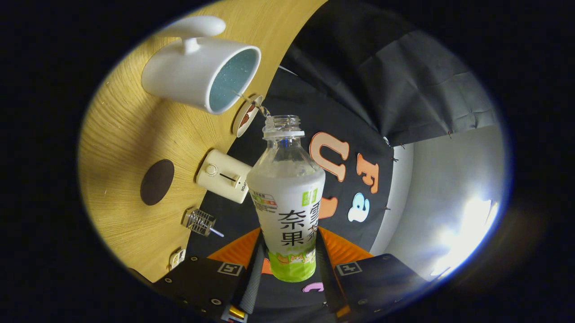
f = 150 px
Along the camera's viewing axis, the surface at (347, 168) is 856 mm out.
The estimated depth of the surface at (322, 164) from the camera is 780 mm.
From the lens, the surface at (227, 163) is about 371 mm away.
From the viewpoint of this photo, the surface at (362, 66) is 549 mm away.
Out of the surface at (227, 200) and the surface at (387, 118), closest to the camera is the surface at (227, 200).
